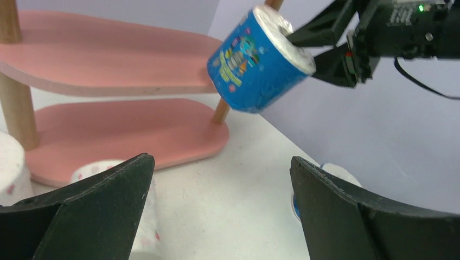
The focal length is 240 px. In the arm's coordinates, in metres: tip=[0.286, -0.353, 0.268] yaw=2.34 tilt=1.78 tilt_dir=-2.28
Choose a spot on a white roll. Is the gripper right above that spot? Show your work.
White roll: at (16, 190)
Spot straight below the gripper: below the picture
Gap right in the picture ≈ -0.162 m
Gap up in the picture ≈ 0.041 m
Picture right, in the arm's axes = (cos(yaw), sin(yaw)) = (cos(2.34), sin(2.34)) = (-0.696, 0.718)
Picture up, in the arm's axes = (-sin(yaw), cos(yaw)) = (-0.718, -0.696)
Move = gap right × picture right + gap up × picture up = -0.162 × (-0.696, 0.718) + 0.041 × (-0.718, -0.696) = (0.083, -0.145) m
Goal = tip + move = (0.286, -0.353) + (0.083, -0.145) = (0.369, -0.498) m
Length of the move = √(0.083² + (-0.145)²) = 0.167 m
Lined up (within 0.02 m)? 0.167 ≥ 0.02, so no
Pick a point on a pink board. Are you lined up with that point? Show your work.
Pink board: at (90, 132)
Spot straight below the gripper: below the picture
Gap right in the picture ≈ -0.162 m
Gap up in the picture ≈ 0.206 m
Picture right, in the arm's axes = (cos(yaw), sin(yaw)) = (cos(2.34), sin(2.34)) = (-0.696, 0.718)
Picture up, in the arm's axes = (-sin(yaw), cos(yaw)) = (-0.718, -0.696)
Move = gap right × picture right + gap up × picture up = -0.162 × (-0.696, 0.718) + 0.206 × (-0.718, -0.696) = (-0.035, -0.260) m
Goal = tip + move = (0.286, -0.353) + (-0.035, -0.260) = (0.251, -0.613) m
Length of the move = √((-0.035)² + (-0.260)²) = 0.262 m
Lined up (within 0.02 m)? 0.262 ≥ 0.02, so no
